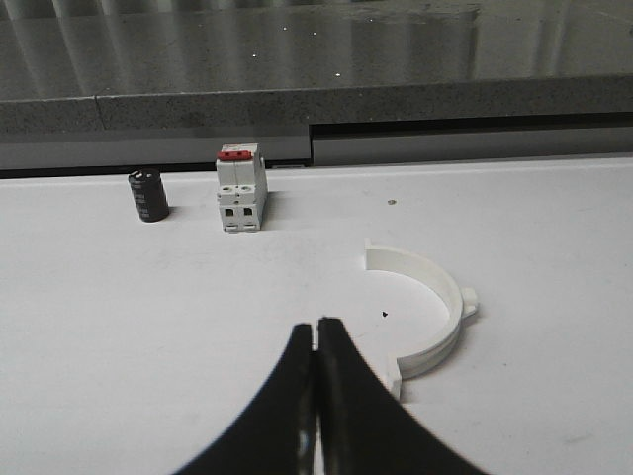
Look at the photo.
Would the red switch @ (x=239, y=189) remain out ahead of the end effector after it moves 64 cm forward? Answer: No
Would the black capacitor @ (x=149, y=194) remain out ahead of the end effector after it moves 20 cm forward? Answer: Yes
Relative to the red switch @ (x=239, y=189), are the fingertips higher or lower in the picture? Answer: Lower
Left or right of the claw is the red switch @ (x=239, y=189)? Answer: Left
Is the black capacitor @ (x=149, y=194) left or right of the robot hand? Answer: Left
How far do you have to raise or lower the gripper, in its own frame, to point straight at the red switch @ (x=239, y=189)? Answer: Down by 5.5 cm
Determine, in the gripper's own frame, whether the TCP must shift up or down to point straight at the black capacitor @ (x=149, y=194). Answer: Down
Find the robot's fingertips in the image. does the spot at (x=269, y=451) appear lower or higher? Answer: Lower
